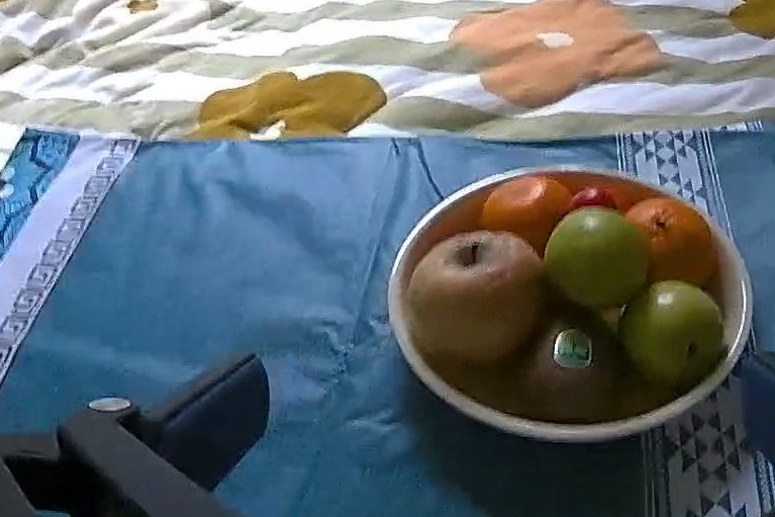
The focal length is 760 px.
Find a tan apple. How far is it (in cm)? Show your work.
Location: (474, 293)
Edge pixels: (405, 317), (544, 284)
Apparent size = √((544 - 405)² + (317 - 284)²) = 143 px
True size ≈ 7.4 cm
Depth = focal length × true size / apparent size = 760 × 7.4 / 143 = 39.3 cm
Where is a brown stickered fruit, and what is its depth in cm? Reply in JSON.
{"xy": [570, 364], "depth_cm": 35.9}
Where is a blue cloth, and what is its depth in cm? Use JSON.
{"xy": [247, 248], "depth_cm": 49.0}
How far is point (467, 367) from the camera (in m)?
0.38
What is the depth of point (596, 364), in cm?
36.2
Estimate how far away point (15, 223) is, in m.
0.51
